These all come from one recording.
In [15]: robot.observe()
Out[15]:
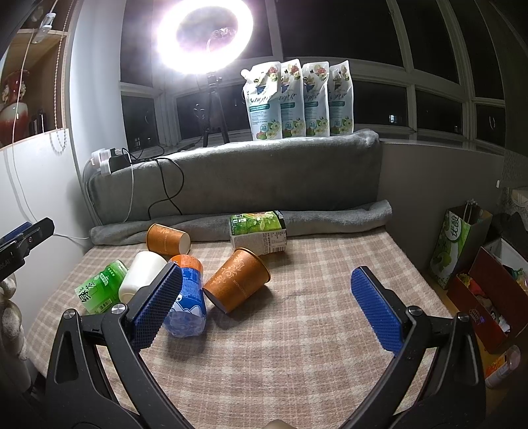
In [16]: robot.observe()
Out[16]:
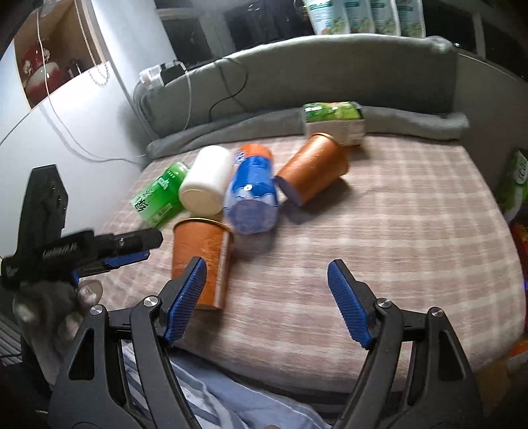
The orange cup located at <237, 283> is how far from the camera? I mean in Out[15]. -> Roughly 0.263 metres
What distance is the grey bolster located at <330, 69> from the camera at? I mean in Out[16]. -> Roughly 0.318 metres
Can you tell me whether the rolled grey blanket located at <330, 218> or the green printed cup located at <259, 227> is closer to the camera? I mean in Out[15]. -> The green printed cup
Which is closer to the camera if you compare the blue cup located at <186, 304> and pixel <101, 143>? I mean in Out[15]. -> The blue cup located at <186, 304>
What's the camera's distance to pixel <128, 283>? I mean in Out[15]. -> Roughly 0.239 metres
